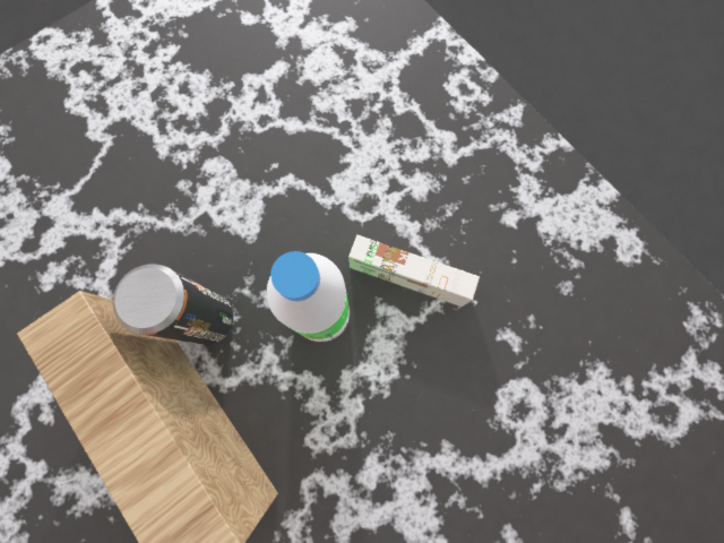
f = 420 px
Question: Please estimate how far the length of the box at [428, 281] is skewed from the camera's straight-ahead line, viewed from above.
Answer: 71 degrees.

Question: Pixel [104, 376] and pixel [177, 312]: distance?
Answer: 6.7 cm.

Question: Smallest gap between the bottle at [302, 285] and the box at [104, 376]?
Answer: 10.6 cm.

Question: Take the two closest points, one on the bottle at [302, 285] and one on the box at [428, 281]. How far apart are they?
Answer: 2.8 cm.

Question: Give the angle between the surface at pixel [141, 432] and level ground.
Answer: 0 degrees.

